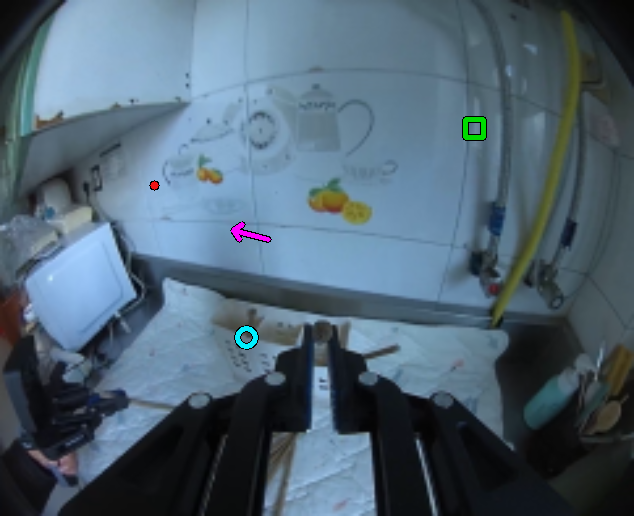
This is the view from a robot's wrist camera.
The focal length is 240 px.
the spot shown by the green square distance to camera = 238 mm
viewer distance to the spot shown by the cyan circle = 300 mm
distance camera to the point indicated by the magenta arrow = 447 mm
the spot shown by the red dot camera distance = 451 mm
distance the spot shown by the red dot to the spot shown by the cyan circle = 428 mm
